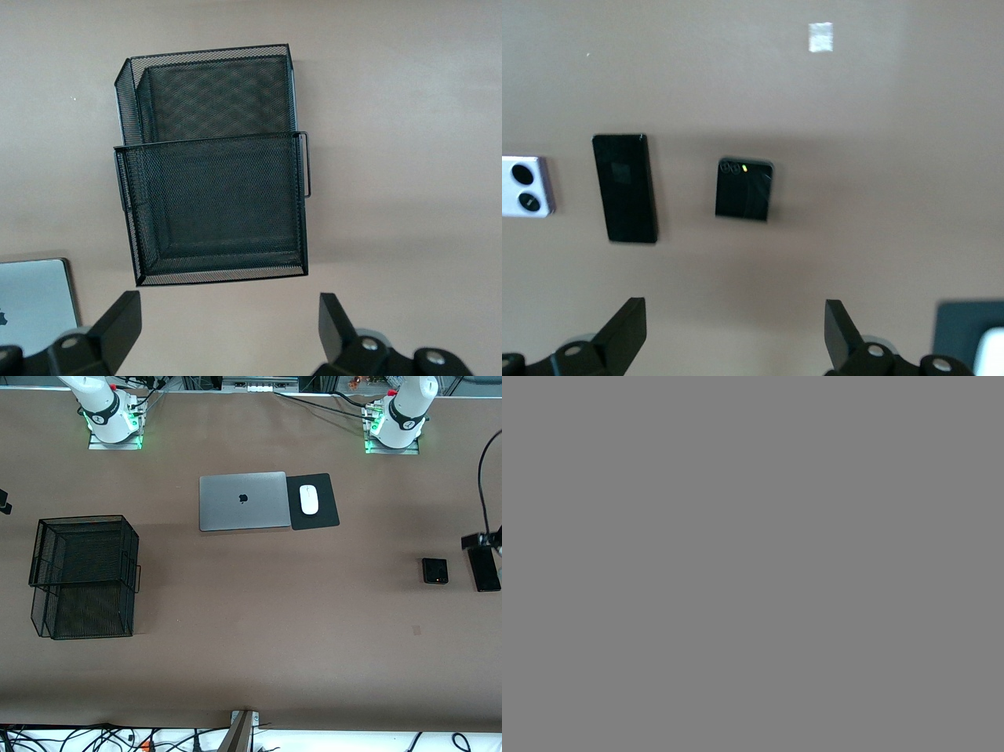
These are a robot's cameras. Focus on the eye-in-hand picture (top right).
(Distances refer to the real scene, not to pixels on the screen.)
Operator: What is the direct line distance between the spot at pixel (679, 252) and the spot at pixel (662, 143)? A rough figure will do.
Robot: My estimate is 6 inches.
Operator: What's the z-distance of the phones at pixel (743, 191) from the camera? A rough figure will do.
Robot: The phones at pixel (743, 191) sit about 16 inches away.
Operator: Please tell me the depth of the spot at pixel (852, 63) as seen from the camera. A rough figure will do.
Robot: Approximately 14 inches.
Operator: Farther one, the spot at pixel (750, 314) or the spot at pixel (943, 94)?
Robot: My answer is the spot at pixel (750, 314).
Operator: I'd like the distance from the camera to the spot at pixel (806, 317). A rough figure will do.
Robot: Maybe 19 inches.
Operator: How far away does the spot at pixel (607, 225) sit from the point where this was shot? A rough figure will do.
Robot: I'd estimate 17 inches.
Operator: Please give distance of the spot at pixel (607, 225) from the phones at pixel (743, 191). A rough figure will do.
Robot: I'd say 8 inches.
